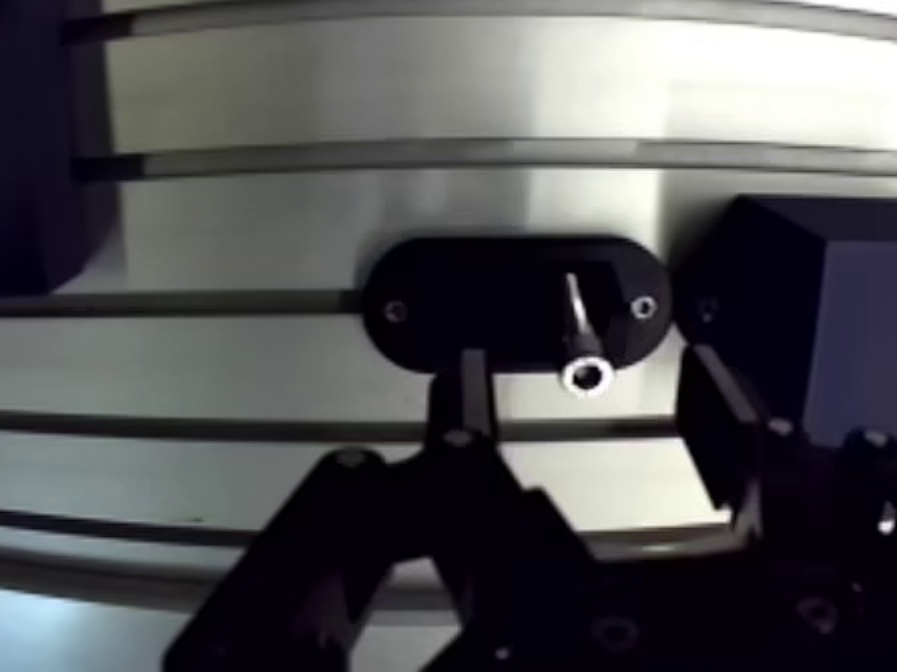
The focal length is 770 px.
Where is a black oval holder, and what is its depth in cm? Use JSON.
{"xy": [470, 299], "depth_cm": 24.7}
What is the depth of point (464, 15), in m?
0.236
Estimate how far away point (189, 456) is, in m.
0.281
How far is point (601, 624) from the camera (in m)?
0.081
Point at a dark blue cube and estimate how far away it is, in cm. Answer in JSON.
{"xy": [861, 319], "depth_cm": 18.9}
